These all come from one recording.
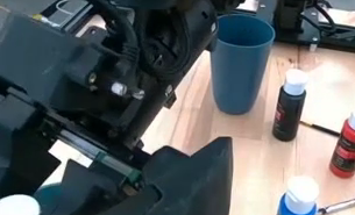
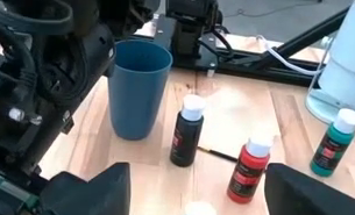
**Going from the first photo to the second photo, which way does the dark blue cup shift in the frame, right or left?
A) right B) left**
B

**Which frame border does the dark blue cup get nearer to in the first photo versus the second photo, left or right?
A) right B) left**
A

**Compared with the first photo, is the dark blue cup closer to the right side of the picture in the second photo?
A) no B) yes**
A

